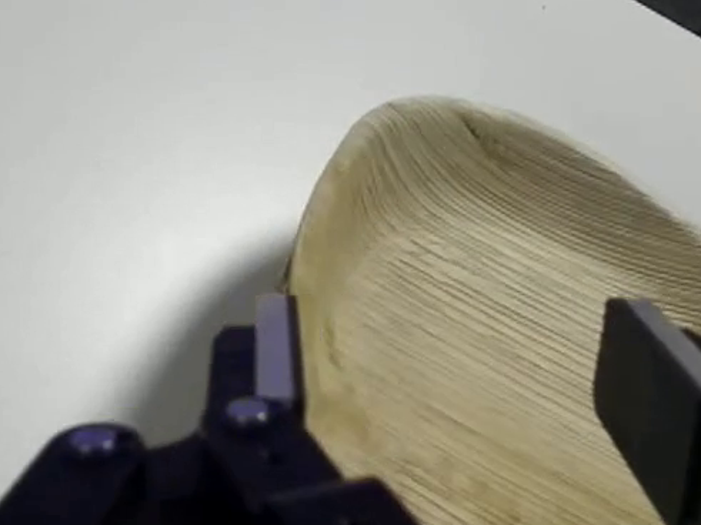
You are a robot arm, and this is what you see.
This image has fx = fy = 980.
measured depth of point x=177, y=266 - 280 millimetres
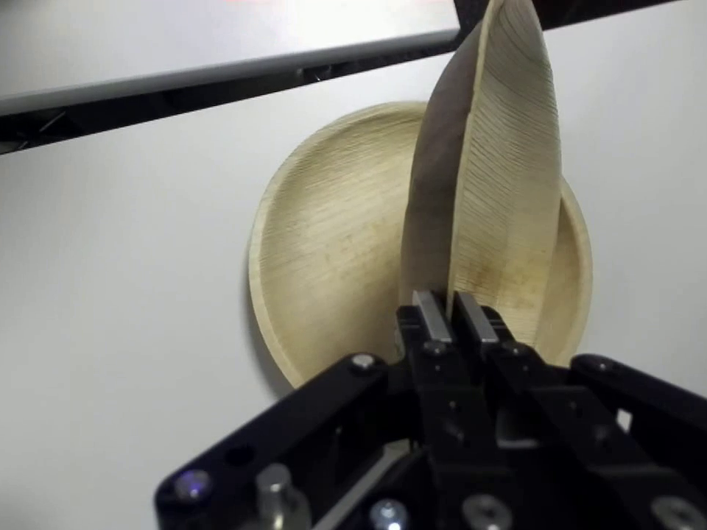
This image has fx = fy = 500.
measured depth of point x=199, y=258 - 360 millimetres
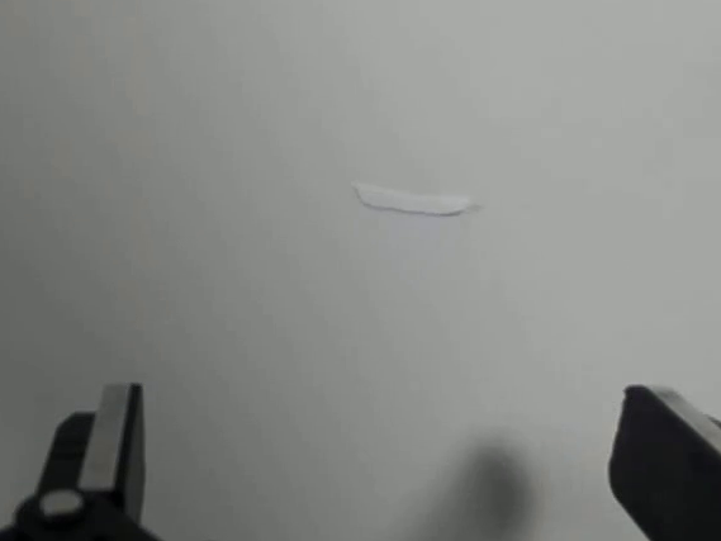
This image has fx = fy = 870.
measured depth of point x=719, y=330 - 199 millimetres
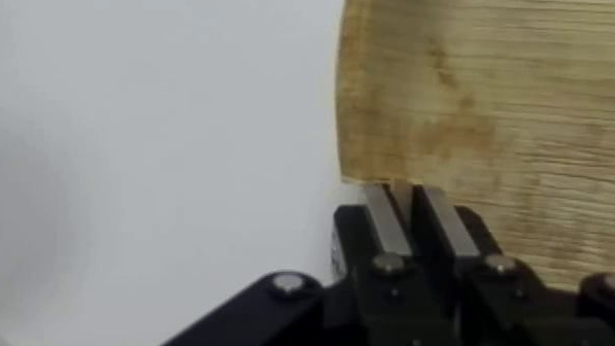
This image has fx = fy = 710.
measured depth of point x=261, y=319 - 112 millimetres
